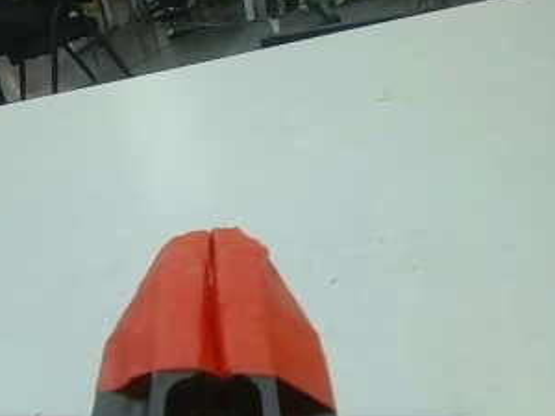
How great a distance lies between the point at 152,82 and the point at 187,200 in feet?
0.96

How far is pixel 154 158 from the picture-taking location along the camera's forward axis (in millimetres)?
441

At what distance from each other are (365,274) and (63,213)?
23.3 centimetres

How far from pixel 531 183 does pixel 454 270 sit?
0.08 meters

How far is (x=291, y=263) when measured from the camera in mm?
285

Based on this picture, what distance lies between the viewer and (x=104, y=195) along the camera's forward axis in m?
0.40

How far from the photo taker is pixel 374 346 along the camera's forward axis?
224 mm

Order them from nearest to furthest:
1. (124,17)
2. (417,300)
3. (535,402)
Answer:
(535,402) < (417,300) < (124,17)

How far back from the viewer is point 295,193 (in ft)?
1.13

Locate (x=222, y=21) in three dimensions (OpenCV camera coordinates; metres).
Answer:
(-0.361, -1.179, 3.736)

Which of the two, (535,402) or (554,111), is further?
(554,111)

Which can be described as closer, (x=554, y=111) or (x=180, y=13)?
(x=554, y=111)

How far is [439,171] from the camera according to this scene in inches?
13.14

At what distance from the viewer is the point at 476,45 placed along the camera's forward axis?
492 mm

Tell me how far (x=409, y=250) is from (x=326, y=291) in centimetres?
4.6

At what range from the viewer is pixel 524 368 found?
0.20 meters

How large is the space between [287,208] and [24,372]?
173 mm

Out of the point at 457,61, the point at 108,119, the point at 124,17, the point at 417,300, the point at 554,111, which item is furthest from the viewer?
the point at 124,17

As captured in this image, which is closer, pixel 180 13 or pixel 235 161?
pixel 235 161

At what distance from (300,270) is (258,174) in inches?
4.51

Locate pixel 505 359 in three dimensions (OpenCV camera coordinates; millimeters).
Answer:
(83, 56, 208)

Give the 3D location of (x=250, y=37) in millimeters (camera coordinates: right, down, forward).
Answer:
(-158, -918, 3205)

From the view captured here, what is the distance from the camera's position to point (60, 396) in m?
0.23
